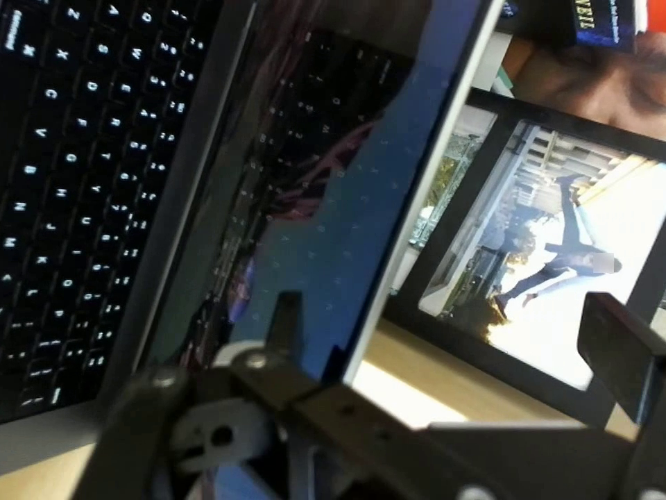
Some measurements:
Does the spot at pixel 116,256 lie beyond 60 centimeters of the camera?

no

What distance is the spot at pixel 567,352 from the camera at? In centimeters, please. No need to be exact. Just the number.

30

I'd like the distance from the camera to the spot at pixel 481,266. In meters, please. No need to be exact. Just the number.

0.34

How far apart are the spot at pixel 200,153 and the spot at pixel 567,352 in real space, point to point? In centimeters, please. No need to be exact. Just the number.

25

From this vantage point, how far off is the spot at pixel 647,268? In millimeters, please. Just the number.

305

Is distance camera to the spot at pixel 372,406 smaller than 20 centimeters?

yes

